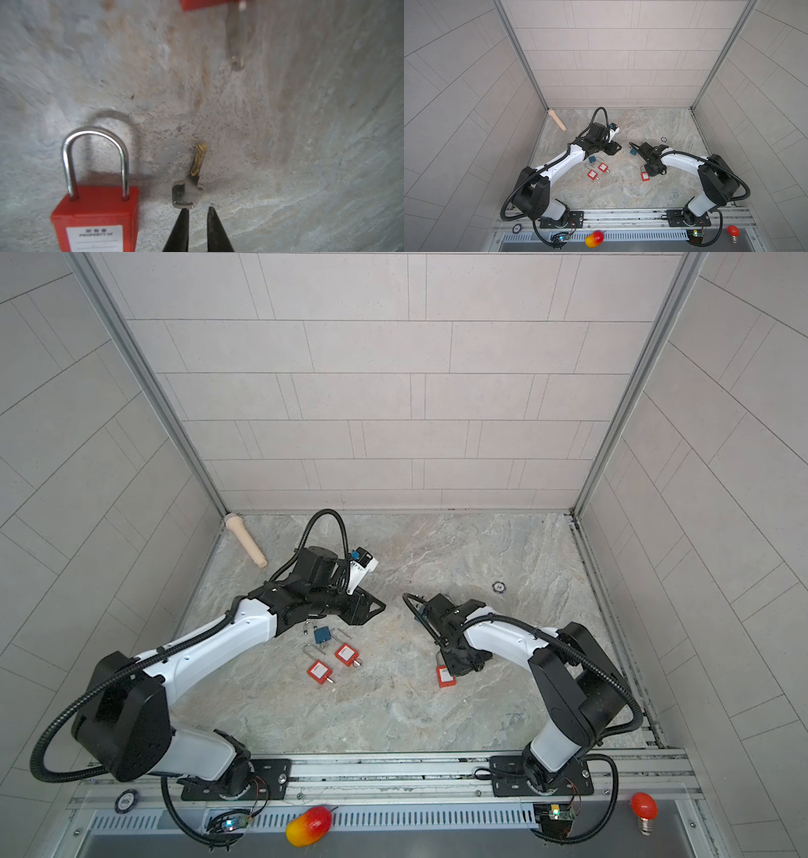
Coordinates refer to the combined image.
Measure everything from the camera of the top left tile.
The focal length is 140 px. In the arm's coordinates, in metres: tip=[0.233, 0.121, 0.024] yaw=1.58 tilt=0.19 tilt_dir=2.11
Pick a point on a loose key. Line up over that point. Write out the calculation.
Loose key: pixel (188, 194)
Going straight down, the gripper lands at: (190, 200)
Error right in the picture ≈ -0.001 m
Error up in the picture ≈ 0.005 m
Picture right, in the arm's axes = (cos(yaw), sin(yaw)) = (cos(1.58), sin(1.58)) = (-0.009, 1.000)
Picture up, in the arm's axes = (-sin(yaw), cos(yaw)) = (-1.000, -0.009)
Move = error right × picture right + error up × picture up = -0.001 × (-0.009, 1.000) + 0.005 × (-1.000, -0.009) = (-0.005, -0.001) m
Goal = tip + move = (0.233, 0.121) + (-0.005, -0.001) = (0.228, 0.120) m
Distance to move = √((-0.005)² + (-0.001)²) = 0.005 m
Lined up before the move (within 0.02 m)? 0.005 < 0.02, so yes
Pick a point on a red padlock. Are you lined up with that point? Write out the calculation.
Red padlock: pixel (93, 218)
Going straight down, the gripper lands at: (190, 200)
Error right in the picture ≈ -0.054 m
Error up in the picture ≈ 0.016 m (measured parallel to the ground, though from here the point appears below the landing spot)
Picture right, in the arm's axes = (cos(yaw), sin(yaw)) = (cos(1.58), sin(1.58)) = (-0.009, 1.000)
Picture up, in the arm's axes = (-sin(yaw), cos(yaw)) = (-1.000, -0.009)
Move = error right × picture right + error up × picture up = -0.054 × (-0.009, 1.000) + 0.016 × (-1.000, -0.009) = (-0.016, -0.054) m
Goal = tip + move = (0.233, 0.121) + (-0.016, -0.054) = (0.217, 0.067) m
Distance to move = √((-0.016)² + (-0.054)²) = 0.056 m
Lined up (within 0.02 m)? 0.056 ≥ 0.02, so no
